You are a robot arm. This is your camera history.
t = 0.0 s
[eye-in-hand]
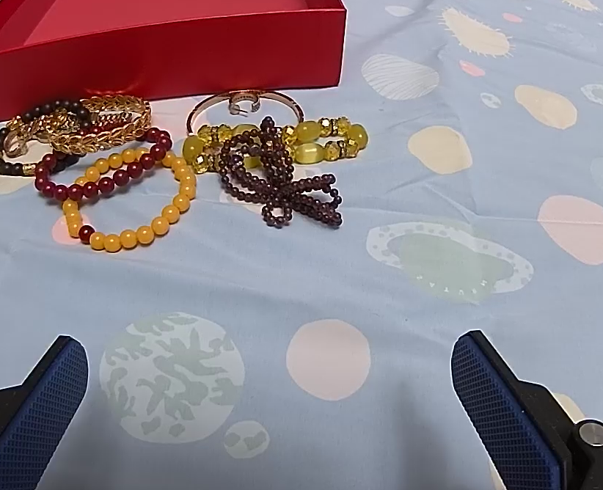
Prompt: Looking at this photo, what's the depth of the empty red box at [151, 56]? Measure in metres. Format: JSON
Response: {"result_m": 0.221}

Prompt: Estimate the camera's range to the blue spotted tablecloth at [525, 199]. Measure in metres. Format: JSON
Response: {"result_m": 0.207}

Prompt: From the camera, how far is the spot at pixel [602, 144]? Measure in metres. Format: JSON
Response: {"result_m": 0.240}

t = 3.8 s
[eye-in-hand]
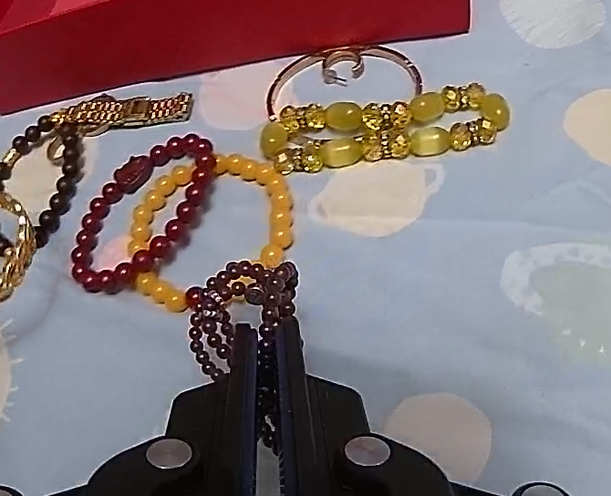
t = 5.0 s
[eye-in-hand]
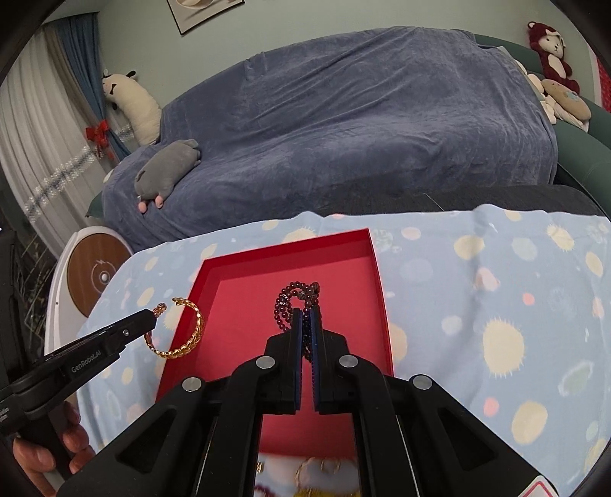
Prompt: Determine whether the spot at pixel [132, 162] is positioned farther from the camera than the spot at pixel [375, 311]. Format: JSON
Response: {"result": true}

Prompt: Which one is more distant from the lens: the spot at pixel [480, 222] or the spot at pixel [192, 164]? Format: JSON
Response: {"result": "spot at pixel [192, 164]"}

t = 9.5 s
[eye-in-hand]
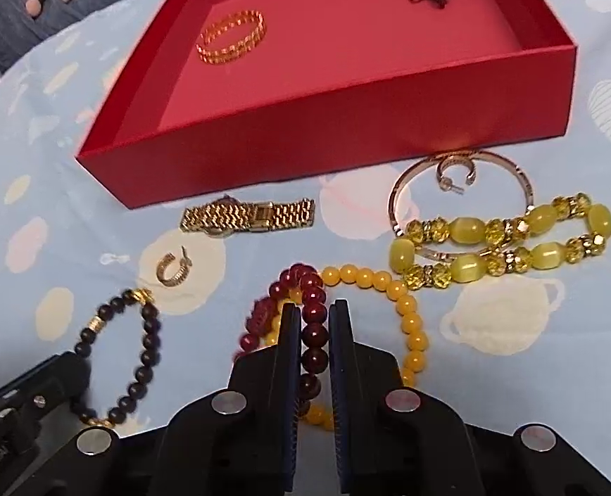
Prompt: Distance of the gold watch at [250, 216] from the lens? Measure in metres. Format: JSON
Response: {"result_m": 0.203}

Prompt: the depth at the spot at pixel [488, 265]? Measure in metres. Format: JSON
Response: {"result_m": 0.153}

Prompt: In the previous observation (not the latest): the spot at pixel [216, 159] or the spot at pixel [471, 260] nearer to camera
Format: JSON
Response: {"result": "spot at pixel [471, 260]"}

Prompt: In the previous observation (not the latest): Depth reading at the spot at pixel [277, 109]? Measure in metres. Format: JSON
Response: {"result_m": 1.003}

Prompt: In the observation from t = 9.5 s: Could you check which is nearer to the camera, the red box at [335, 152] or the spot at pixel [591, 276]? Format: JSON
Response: {"result": "spot at pixel [591, 276]"}

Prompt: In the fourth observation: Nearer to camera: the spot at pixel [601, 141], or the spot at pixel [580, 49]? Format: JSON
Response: {"result": "spot at pixel [601, 141]"}

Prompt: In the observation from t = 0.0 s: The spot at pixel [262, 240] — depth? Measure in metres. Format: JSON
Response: {"result_m": 0.187}

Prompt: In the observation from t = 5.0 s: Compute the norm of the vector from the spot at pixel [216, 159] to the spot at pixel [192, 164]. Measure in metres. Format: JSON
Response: {"result_m": 0.149}

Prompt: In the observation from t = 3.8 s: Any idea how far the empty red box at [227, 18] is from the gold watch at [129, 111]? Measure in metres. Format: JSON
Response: {"result_m": 0.061}

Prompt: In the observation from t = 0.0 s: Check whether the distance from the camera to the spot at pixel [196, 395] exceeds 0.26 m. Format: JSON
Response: {"result": false}

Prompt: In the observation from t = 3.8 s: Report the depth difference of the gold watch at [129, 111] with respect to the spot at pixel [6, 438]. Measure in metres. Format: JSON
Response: {"result_m": 0.068}

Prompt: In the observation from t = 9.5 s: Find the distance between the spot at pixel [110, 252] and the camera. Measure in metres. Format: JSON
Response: {"result_m": 0.230}

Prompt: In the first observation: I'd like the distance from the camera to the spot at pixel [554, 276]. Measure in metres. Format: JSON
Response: {"result_m": 0.180}

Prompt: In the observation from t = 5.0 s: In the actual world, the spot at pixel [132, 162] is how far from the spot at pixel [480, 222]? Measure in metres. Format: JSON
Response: {"result_m": 1.570}

